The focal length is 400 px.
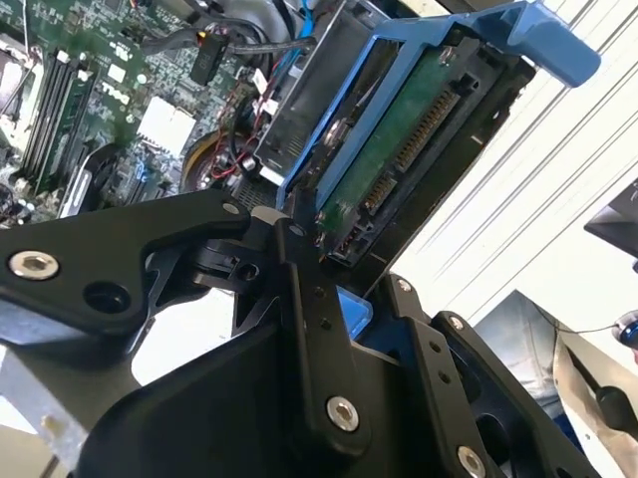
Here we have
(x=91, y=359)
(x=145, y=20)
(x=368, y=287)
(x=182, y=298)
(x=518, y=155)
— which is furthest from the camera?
(x=518, y=155)

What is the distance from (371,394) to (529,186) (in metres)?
0.453

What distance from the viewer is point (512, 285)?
0.544m

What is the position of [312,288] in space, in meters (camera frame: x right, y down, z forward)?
(-0.001, 0.012, 0.093)

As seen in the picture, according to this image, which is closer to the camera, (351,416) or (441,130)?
(351,416)

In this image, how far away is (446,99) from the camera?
0.355ft

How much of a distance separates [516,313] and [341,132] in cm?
95.4

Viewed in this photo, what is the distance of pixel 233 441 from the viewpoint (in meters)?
0.061

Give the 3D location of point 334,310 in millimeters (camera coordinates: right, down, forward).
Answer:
(4, 16, 89)

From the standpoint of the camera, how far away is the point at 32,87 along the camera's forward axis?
15.19 inches

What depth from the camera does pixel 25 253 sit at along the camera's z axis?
6.6 centimetres

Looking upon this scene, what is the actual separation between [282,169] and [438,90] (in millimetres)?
184

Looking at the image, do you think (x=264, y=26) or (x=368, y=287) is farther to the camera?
(x=264, y=26)

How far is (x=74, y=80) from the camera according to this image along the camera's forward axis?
0.382 m

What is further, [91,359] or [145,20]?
[145,20]

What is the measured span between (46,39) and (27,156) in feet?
0.414

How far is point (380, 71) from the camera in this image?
16.3cm

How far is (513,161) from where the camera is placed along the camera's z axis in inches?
17.36

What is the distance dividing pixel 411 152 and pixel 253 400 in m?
0.080

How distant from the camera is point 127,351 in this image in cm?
6.8

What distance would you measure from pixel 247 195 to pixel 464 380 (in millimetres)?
282

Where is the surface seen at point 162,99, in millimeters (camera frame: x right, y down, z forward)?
(-154, -138, 392)

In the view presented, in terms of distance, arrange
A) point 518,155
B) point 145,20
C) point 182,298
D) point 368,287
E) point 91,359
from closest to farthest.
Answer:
point 91,359, point 182,298, point 368,287, point 145,20, point 518,155
